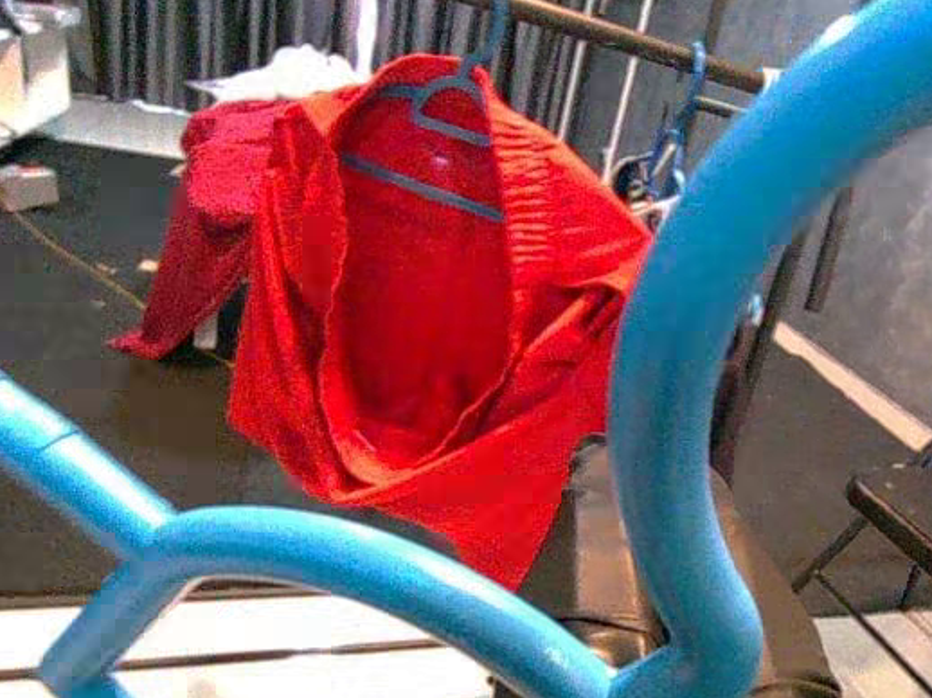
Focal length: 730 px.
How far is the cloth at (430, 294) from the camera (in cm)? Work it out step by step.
Physical span ≈ 34.4 cm
Edge pixels: (334, 503), (515, 113)
Span in pixels = √((515 - 334)² + (503 - 113)²) = 430 px
Depth = focal length · physical span / span in pixels = 730 · 34.4 / 430 = 58.4 cm
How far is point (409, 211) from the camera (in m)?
0.576
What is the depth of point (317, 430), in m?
0.603
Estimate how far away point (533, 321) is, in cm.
51.9
